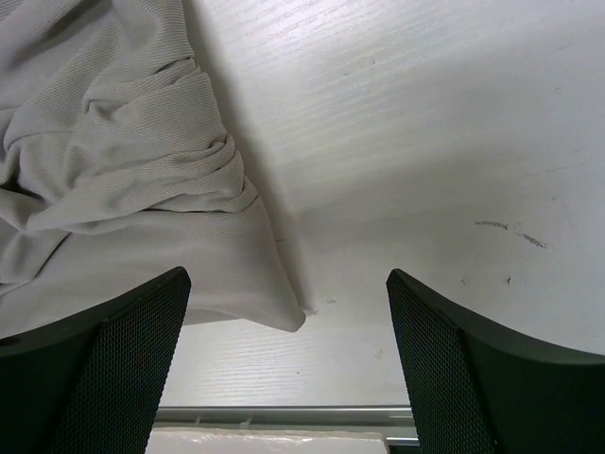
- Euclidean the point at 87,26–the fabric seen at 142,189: 7.5cm
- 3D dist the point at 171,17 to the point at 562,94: 16.6cm
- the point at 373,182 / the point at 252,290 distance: 9.0cm
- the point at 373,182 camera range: 18.3cm
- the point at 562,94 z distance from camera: 14.5cm
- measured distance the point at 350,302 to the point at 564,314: 11.7cm
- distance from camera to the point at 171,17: 16.0cm
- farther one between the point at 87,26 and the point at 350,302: the point at 350,302
